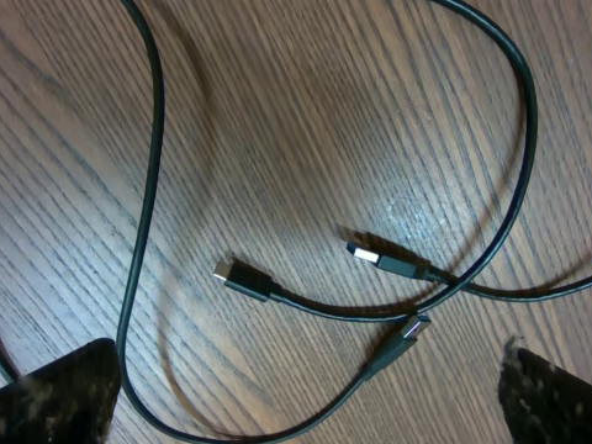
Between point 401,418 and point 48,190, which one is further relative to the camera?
point 401,418

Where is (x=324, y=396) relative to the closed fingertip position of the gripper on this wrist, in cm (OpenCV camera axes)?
(1.3, 6.4, 12.8)

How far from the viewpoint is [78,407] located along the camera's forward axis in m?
0.082

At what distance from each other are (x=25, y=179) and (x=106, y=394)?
0.142m

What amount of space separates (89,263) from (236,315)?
7.7cm

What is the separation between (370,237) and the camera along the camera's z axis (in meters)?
0.198

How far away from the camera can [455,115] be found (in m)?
0.183

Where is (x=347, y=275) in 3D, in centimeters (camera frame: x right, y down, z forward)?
(2.6, 2.7, 20.4)

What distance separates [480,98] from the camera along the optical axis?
0.181 metres

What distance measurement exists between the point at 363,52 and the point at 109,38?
11.0 cm

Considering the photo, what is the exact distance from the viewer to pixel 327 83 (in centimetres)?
17.9

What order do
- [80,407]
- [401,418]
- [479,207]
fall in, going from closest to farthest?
[80,407] → [479,207] → [401,418]

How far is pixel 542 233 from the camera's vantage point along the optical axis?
0.198 meters

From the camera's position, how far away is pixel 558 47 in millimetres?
175

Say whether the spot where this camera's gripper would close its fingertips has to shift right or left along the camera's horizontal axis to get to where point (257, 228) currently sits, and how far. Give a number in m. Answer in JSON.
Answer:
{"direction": "left", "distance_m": 0.022}

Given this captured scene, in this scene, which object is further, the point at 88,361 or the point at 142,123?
the point at 142,123

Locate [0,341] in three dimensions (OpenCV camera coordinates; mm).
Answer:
(-153, 62, 213)

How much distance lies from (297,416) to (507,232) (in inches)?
5.94

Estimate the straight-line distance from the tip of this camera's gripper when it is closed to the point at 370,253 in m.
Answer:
0.095

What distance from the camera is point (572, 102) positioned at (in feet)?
0.593

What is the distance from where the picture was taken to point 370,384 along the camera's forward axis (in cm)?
22.1

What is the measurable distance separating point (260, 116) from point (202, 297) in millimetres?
95

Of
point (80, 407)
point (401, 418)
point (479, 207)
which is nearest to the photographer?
point (80, 407)

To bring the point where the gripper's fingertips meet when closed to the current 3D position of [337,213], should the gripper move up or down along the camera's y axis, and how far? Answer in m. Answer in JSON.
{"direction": "up", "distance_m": 0.038}

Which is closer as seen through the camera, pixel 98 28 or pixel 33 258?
pixel 98 28

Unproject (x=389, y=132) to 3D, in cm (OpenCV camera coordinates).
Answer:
(4.4, -4.2, 18.5)

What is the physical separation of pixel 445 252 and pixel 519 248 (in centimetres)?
3.9
